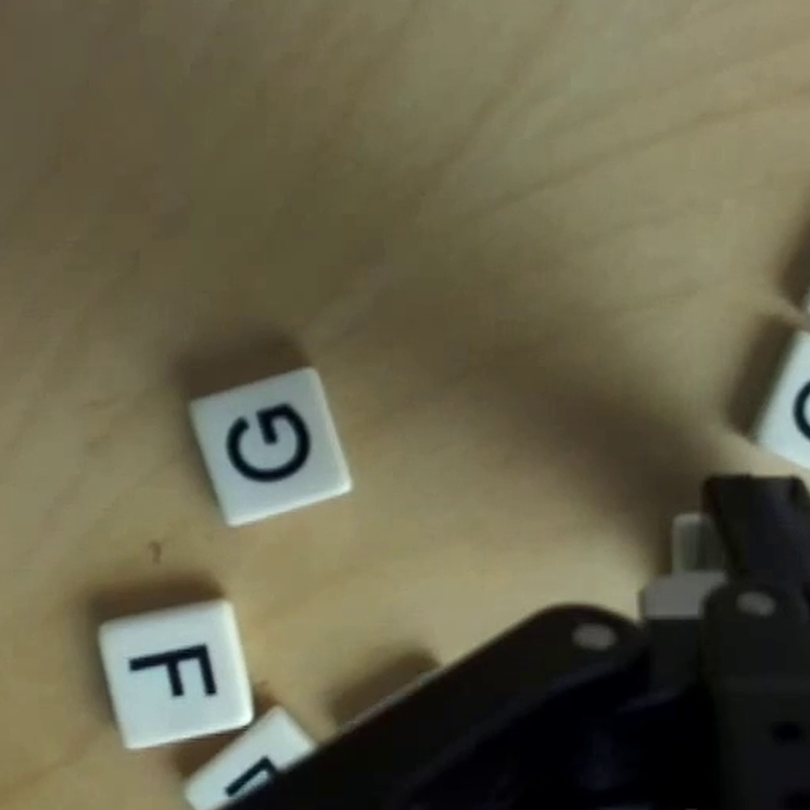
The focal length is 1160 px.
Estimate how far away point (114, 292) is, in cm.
16.4
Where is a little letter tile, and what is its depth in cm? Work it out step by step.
Position in the image: (271, 450)
Edges: (205, 467), (335, 426)
Span in the image = sqrt((335 - 205)**2 + (467 - 426)**2) = 136 px
Actual span ~ 1.9 cm
Distance = focal length * actual span / span in the image = 1160 * 1.9 / 136 = 16.2 cm
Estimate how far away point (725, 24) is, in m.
0.17
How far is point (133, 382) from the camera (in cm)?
16.5
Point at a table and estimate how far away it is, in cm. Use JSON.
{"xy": [419, 72], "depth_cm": 16.5}
